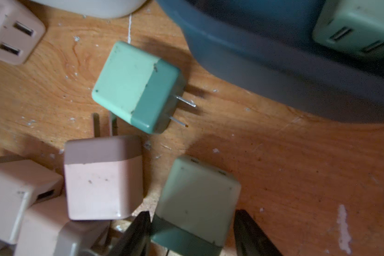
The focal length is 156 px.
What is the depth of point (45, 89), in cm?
12.9
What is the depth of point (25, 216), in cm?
9.6
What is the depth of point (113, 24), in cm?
12.5
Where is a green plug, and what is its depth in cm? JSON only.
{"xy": [199, 199], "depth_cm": 8.2}
